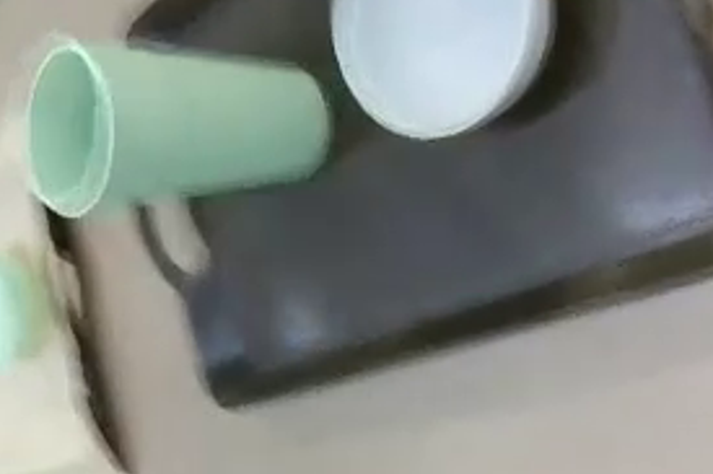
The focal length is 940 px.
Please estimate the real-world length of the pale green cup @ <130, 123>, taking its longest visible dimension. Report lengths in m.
0.170 m
